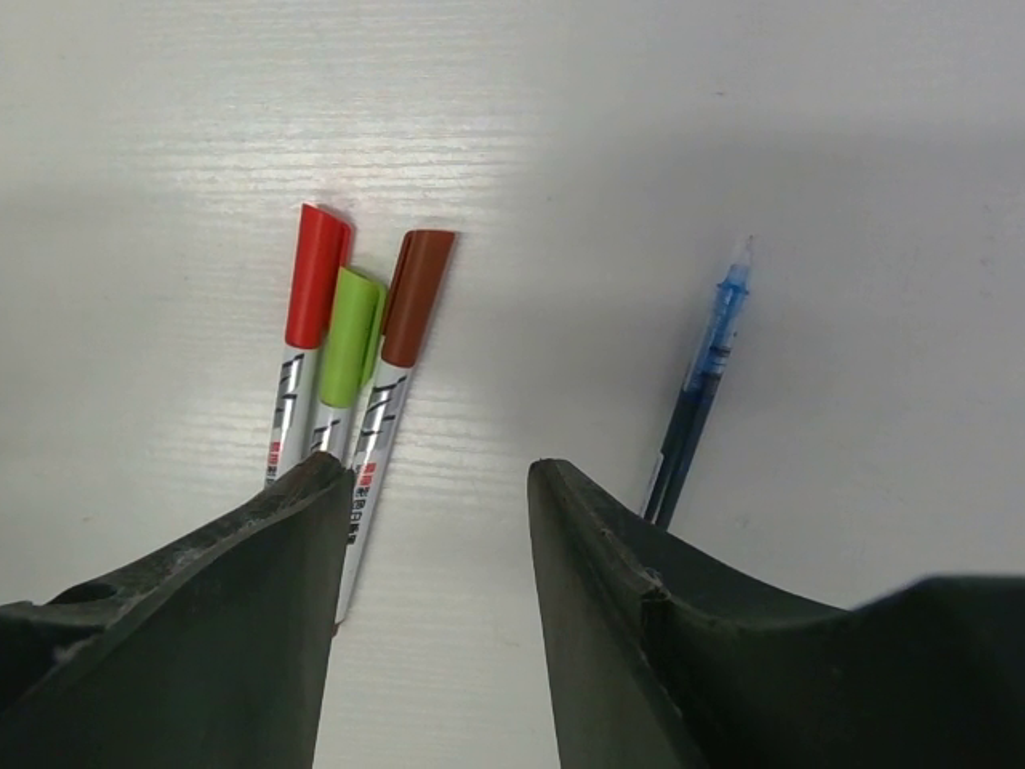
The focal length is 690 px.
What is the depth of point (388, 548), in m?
0.233
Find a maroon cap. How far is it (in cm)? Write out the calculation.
Pixel: (418, 297)
Endpoints: (394, 363), (432, 229)
Apparent size = √((432 − 394)² + (363 − 229)²) = 139 px
Real size ≈ 4.1 cm
Depth = focal length × real size ÷ apparent size = 690 × 4.1 ÷ 139 = 20.4 cm
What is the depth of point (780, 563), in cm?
21.9
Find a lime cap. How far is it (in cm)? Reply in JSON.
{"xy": [348, 340], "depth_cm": 20.7}
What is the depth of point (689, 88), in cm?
18.7
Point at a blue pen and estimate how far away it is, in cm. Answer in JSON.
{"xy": [692, 409], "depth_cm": 20.3}
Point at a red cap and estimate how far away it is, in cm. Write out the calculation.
Pixel: (316, 276)
Endpoints: (308, 348), (329, 210)
Apparent size = √((329 − 308)² + (348 − 210)²) = 140 px
Real size ≈ 4.1 cm
Depth = focal length × real size ÷ apparent size = 690 × 4.1 ÷ 140 = 20.2 cm
